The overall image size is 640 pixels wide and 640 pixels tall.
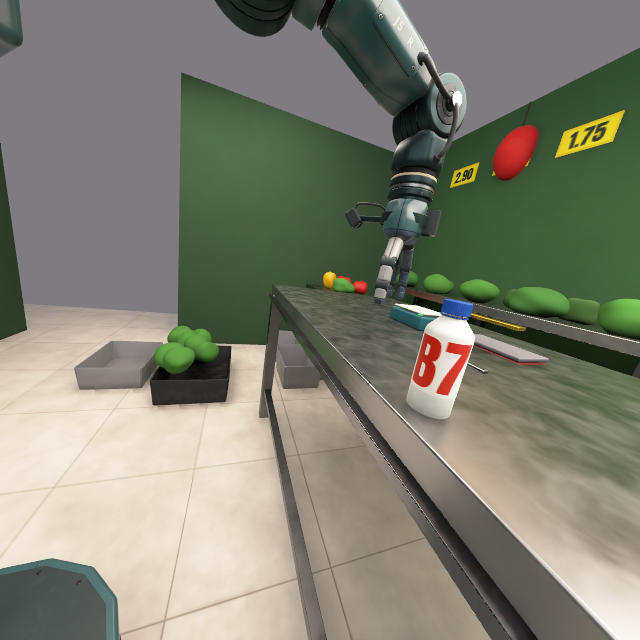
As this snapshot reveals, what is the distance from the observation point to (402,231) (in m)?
0.301

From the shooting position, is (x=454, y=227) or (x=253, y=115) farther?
(x=454, y=227)

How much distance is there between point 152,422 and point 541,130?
3.270 meters

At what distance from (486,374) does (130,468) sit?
4.704 feet

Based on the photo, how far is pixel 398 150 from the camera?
0.305 m

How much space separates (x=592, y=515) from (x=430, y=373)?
16.5 cm

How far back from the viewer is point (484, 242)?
2.083 meters

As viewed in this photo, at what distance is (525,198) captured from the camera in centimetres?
180.5

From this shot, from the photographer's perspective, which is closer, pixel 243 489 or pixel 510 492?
pixel 510 492

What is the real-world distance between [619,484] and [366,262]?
2.757 meters

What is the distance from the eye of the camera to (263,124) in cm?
214.9

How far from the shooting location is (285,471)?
0.928 meters

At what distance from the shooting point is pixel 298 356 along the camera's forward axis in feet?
7.513

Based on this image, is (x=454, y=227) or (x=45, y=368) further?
(x=454, y=227)

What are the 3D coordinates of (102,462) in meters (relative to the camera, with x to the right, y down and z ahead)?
(-0.981, 0.642, 1.066)

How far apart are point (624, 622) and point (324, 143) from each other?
2.938m

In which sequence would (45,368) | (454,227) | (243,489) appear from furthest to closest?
(454,227)
(45,368)
(243,489)

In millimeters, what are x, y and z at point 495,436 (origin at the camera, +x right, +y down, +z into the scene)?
(213, 141, 287)

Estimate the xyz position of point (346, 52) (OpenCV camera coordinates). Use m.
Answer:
(0.028, -0.284, 0.251)

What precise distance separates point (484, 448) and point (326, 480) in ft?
3.644

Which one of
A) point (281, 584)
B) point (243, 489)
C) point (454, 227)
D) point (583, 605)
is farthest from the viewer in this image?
point (454, 227)

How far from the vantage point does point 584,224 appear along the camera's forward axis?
4.876 ft

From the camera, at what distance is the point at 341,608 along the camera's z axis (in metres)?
0.733
